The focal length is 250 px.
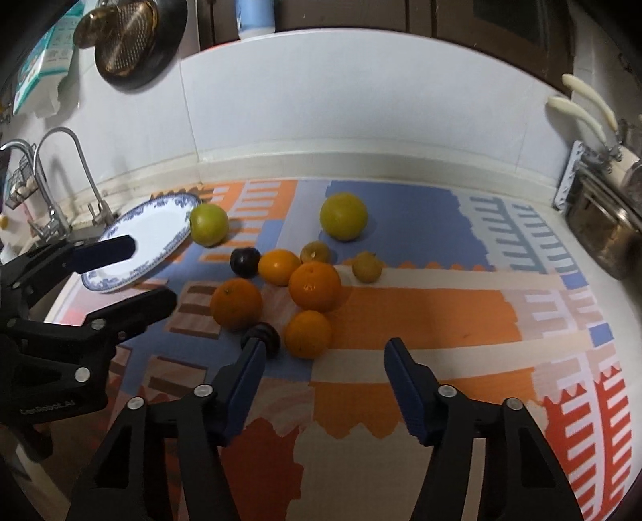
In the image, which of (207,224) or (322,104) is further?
(322,104)

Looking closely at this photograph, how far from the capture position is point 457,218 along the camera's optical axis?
289 mm

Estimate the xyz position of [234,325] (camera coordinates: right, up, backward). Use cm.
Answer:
(-6.7, -3.7, -17.3)

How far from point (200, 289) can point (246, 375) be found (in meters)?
0.159

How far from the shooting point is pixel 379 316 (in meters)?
0.192

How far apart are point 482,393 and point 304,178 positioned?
1.176ft

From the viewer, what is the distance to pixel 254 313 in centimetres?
17.8

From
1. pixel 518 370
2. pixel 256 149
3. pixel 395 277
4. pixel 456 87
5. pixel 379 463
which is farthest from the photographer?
pixel 256 149

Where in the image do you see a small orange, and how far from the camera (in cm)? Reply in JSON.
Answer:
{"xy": [308, 334], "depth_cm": 15.6}

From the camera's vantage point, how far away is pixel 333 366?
16.4cm

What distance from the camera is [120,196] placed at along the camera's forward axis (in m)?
0.405

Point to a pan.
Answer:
(133,44)

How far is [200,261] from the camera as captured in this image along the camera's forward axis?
0.808 ft

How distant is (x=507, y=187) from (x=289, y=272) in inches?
16.46

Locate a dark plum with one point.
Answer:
(263,337)

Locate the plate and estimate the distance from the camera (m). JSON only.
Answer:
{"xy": [157, 237], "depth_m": 0.280}

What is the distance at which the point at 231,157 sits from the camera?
1.200ft

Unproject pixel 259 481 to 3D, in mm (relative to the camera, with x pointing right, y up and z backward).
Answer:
(-39, -124, -107)

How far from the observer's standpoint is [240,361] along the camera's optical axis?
0.303 feet

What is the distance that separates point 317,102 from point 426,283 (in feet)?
0.975
